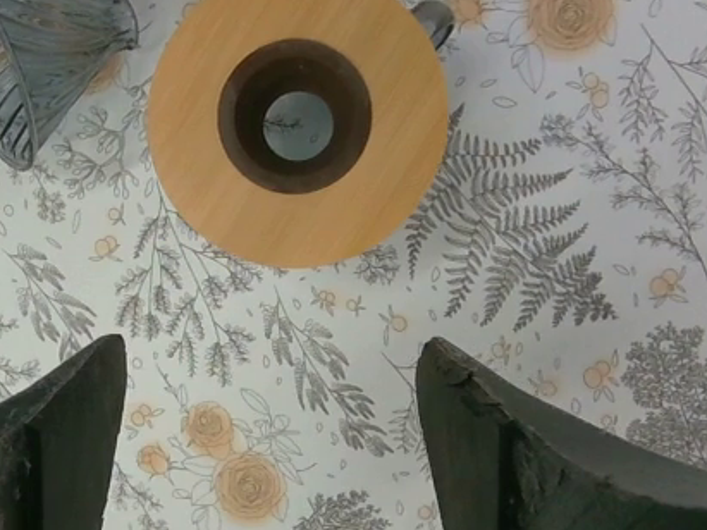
Q1. Tell me: the spot at pixel 229,499 or the spot at pixel 265,166, which is nearer the camera?
A1. the spot at pixel 265,166

Q2. The spot at pixel 580,148 and the spot at pixel 425,57: which one is nearer to the camera?
A2. the spot at pixel 425,57

Q3. Check: the spot at pixel 575,152 nearer than 92 centimetres to camera?
A3. yes

Q4. How far does the camera sit from the spot at pixel 11,271, in centimetres?
A4. 37.5 centimetres

